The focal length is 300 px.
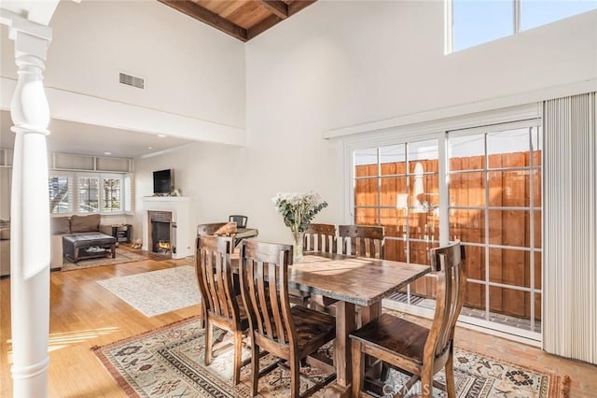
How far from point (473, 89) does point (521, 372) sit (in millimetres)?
2462

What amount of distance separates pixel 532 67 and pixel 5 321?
5.72 meters

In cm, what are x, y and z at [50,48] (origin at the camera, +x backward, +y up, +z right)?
(-356, 177, -290)

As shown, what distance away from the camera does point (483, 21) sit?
2.97 m

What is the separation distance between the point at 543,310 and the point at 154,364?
323 centimetres

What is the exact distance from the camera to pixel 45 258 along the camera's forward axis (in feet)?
5.93

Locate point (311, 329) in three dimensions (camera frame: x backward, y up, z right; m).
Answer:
(-2.01, -0.86, 0.08)

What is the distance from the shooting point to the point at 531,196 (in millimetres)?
2766

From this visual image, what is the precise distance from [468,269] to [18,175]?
3.73 meters

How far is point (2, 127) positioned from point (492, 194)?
7182 mm

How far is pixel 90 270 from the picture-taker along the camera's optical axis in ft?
18.1

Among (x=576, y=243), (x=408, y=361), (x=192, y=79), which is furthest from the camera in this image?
(x=192, y=79)

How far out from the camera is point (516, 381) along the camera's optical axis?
2170 millimetres

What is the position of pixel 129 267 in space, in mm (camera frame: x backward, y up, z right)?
(-5707, -1288, -3182)

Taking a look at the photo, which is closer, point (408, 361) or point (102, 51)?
point (408, 361)

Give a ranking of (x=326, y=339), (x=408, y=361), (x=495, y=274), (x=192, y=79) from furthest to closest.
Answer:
(x=192, y=79) > (x=495, y=274) > (x=326, y=339) > (x=408, y=361)

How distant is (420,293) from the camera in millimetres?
3467

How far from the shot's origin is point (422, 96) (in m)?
3.32

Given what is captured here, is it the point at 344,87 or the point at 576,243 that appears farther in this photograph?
the point at 344,87

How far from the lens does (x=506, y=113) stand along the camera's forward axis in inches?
110

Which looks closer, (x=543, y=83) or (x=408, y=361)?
(x=408, y=361)

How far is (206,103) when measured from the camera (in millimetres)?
5094

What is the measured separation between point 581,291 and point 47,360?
3.82 m
